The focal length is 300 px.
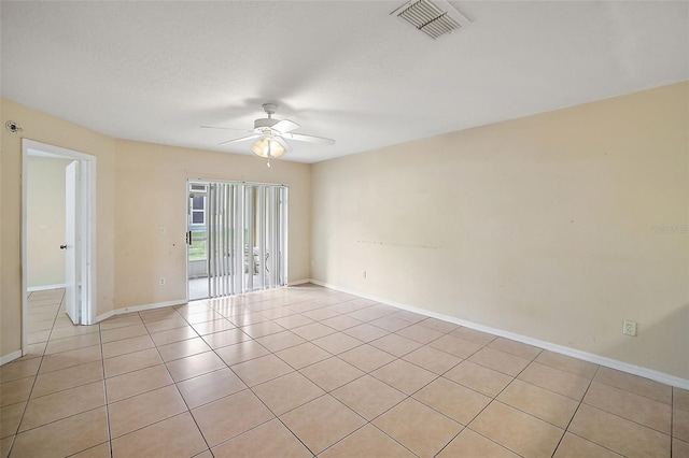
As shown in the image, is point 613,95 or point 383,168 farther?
point 383,168

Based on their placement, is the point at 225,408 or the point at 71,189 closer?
the point at 225,408

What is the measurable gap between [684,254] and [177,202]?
5.95 meters

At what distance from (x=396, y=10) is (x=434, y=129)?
7.91ft

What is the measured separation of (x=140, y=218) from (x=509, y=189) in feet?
16.6

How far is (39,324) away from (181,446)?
3.53 m

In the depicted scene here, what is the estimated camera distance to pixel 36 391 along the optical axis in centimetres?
241

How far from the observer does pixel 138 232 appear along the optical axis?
4492 millimetres

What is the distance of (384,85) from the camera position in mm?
2543

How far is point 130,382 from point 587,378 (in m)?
3.97

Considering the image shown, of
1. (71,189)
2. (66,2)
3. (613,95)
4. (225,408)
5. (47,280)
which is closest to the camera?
(66,2)

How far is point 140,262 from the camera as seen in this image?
4.52 metres

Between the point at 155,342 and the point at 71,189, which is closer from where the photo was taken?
the point at 155,342

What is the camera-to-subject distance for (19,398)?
2.31 m

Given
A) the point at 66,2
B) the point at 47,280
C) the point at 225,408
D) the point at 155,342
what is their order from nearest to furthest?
the point at 66,2 → the point at 225,408 → the point at 155,342 → the point at 47,280

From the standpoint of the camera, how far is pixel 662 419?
2152 millimetres

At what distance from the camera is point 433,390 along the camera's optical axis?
250cm

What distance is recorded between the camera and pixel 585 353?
300 centimetres

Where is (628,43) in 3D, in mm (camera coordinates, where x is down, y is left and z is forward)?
(-1186, -1812, 1931)

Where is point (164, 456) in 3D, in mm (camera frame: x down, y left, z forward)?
(1348, 1068, 1789)

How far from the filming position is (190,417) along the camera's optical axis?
7.02ft

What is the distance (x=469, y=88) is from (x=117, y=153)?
4.62 metres

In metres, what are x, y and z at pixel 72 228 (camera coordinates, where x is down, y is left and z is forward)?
(-0.01, 3.56, 3.96)
